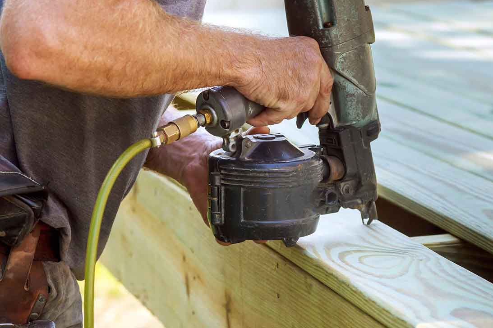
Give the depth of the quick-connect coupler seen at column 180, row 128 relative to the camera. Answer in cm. ~127.5 centimeters
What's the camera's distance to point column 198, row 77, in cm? ~122.8 centimeters
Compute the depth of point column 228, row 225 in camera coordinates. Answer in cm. ~133.9 centimeters
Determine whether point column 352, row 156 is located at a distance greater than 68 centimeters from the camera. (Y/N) Y
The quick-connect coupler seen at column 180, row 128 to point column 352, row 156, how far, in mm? ~214 millimeters
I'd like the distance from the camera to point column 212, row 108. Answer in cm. ~126.9 centimeters
